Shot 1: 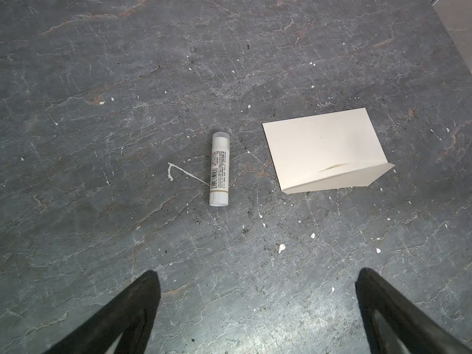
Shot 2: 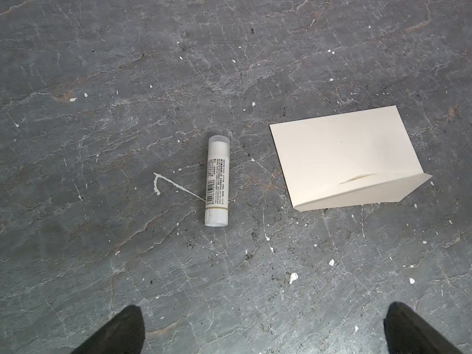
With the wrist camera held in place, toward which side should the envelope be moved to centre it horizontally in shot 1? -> left
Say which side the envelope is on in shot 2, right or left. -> right
